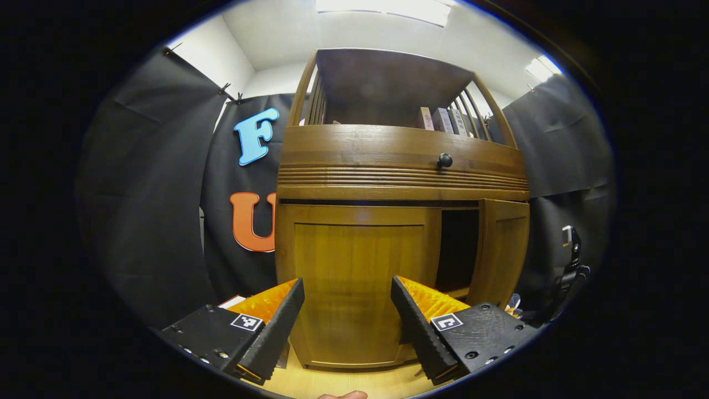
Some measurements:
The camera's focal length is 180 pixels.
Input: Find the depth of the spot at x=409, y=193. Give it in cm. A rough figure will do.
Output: 26 centimetres
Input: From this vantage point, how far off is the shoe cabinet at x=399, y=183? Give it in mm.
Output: 258 millimetres
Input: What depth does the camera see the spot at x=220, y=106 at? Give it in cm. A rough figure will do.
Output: 59 centimetres
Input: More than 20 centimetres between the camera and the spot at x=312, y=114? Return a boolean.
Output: true
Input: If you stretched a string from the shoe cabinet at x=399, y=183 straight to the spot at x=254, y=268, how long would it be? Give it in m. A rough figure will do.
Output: 0.75 metres
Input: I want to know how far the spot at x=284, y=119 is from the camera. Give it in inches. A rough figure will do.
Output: 30 inches
